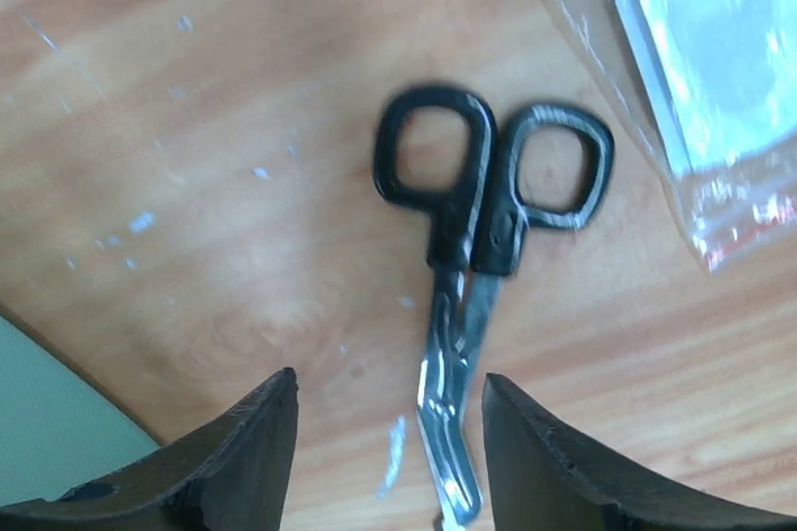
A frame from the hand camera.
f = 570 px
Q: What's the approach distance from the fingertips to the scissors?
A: 0.038 m forward.
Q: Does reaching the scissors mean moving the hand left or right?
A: From what I can see, right.
